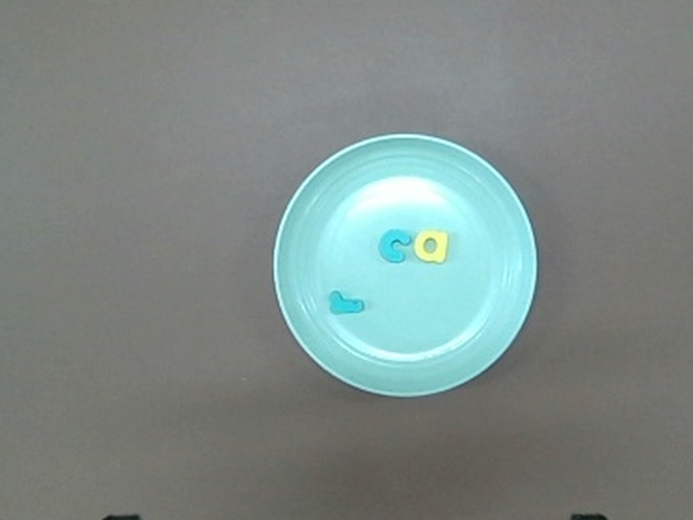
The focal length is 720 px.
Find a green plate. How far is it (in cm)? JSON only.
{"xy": [405, 248], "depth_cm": 56.3}
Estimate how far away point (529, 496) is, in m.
0.58
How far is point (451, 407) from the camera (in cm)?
57.6
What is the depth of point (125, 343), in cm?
57.3
